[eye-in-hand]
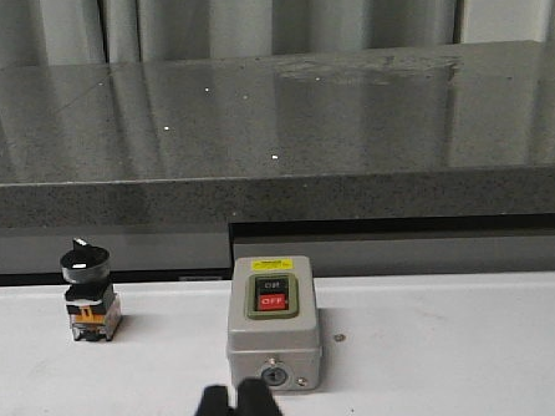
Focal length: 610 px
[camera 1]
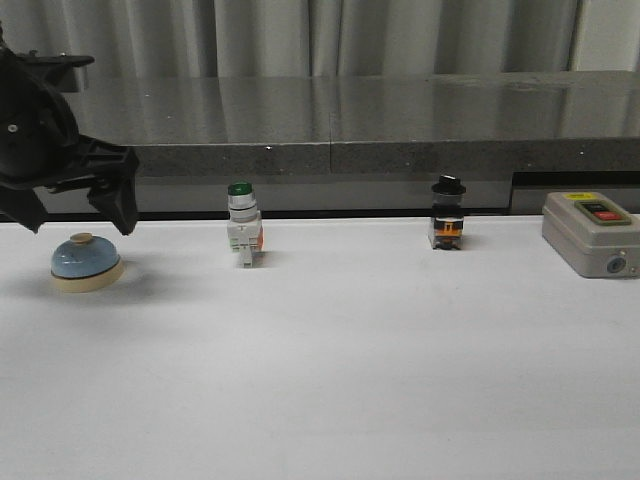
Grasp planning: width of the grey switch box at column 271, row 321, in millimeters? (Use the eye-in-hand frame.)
roughly 57mm

